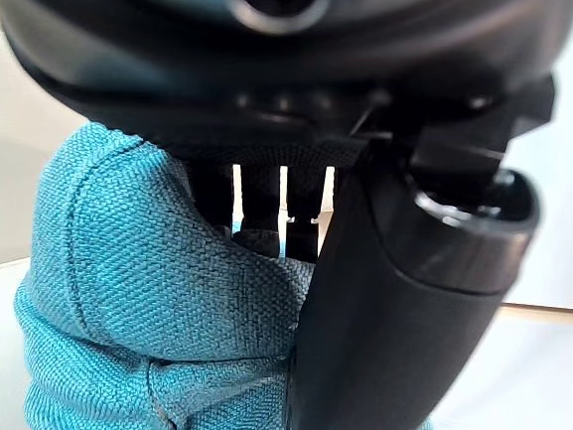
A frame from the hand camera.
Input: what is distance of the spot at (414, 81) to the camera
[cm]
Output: approx. 4.8 cm
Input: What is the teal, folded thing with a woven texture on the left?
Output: A piece of fabric
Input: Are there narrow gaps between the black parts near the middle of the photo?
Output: Yes, there are.
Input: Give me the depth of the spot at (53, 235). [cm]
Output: approx. 6.0 cm
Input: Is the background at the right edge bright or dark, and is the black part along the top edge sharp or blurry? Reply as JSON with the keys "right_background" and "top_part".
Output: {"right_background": "bright", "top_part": "blurry"}
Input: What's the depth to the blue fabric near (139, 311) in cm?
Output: approx. 6.2 cm
